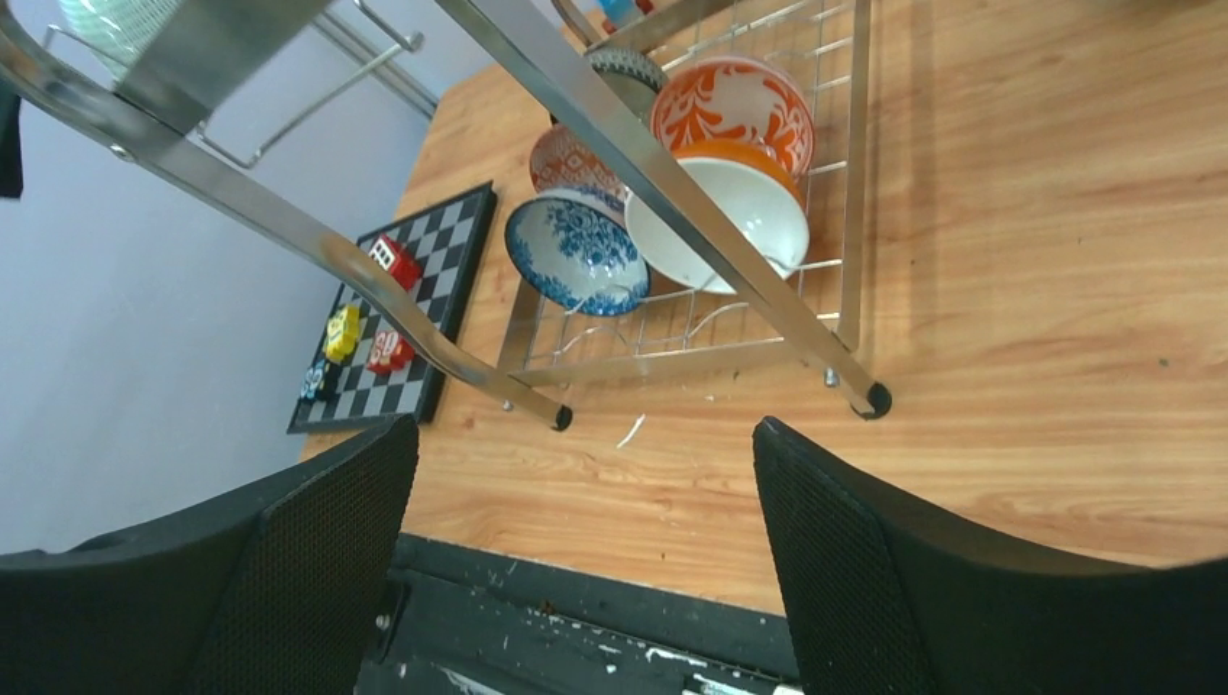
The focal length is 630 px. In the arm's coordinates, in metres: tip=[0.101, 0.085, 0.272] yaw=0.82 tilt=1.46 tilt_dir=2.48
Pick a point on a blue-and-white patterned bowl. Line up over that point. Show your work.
Blue-and-white patterned bowl: at (577, 259)
Where the gripper would land: (902, 594)
Gap right in the image ≈ -0.181 m
Gap up in the image ≈ 0.274 m
Image right, in the arm's axes = (cos(yaw), sin(yaw)) = (cos(0.82), sin(0.82)) = (0.682, 0.731)
Image up, in the arm's axes = (-sin(yaw), cos(yaw)) = (-0.731, 0.682)
Move = gap right · image right + gap up · image up = -0.181 · (0.682, 0.731) + 0.274 · (-0.731, 0.682) = (-0.324, 0.055) m
Target = tip + move = (0.101, 0.085) + (-0.324, 0.055) = (-0.223, 0.140) m
Distance to move = √((-0.324)² + 0.055²) = 0.329 m
Lined up before the move (within 0.02 m)? 0.329 ≥ 0.02, so no
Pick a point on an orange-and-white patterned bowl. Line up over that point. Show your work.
Orange-and-white patterned bowl: at (730, 100)
Where the gripper would land: (902, 594)
Gap right in the image ≈ -0.018 m
Gap up in the image ≈ 0.328 m
Image right, in the arm's axes = (cos(yaw), sin(yaw)) = (cos(0.82), sin(0.82)) = (0.682, 0.731)
Image up, in the arm's axes = (-sin(yaw), cos(yaw)) = (-0.731, 0.682)
Move = gap right · image right + gap up · image up = -0.018 · (0.682, 0.731) + 0.328 · (-0.731, 0.682) = (-0.252, 0.211) m
Target = tip + move = (0.101, 0.085) + (-0.252, 0.211) = (-0.151, 0.296) m
Distance to move = √((-0.252)² + 0.211²) = 0.329 m
Lined up before the move (within 0.02 m)? 0.329 ≥ 0.02, so no
